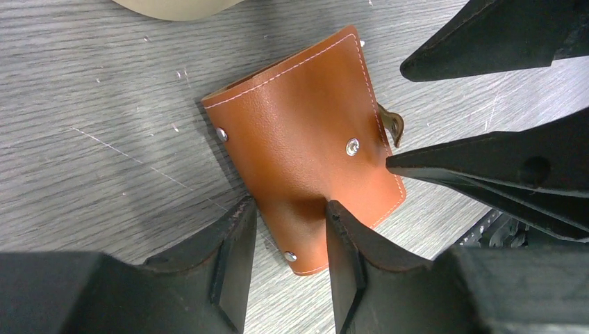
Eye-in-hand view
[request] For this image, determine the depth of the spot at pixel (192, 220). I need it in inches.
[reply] around 5.4 in
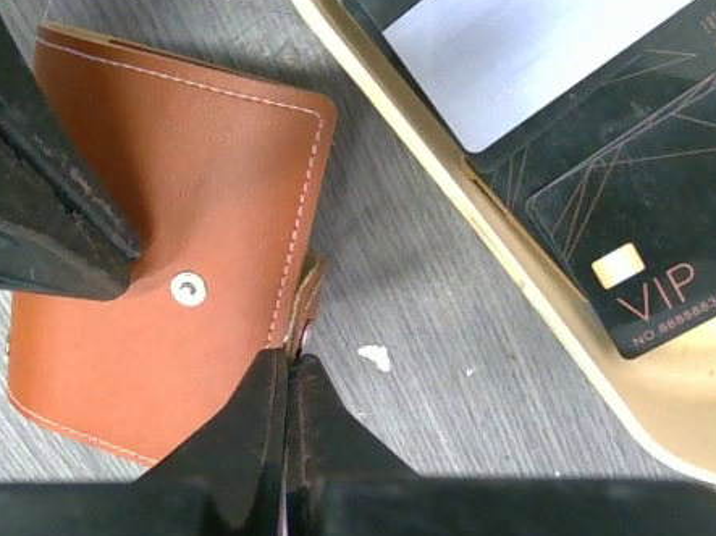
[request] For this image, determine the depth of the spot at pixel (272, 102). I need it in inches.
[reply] around 6.0 in
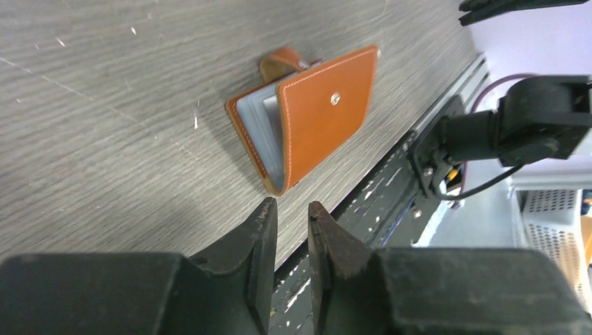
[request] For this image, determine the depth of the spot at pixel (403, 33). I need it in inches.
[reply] around 14.6 in
